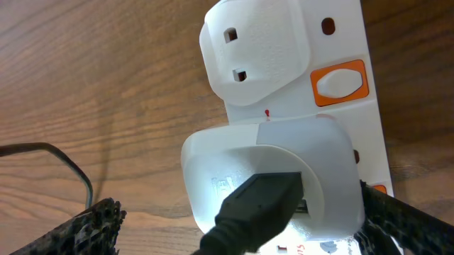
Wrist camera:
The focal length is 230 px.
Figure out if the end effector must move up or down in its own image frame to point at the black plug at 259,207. Up.
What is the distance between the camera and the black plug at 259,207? 53 mm.
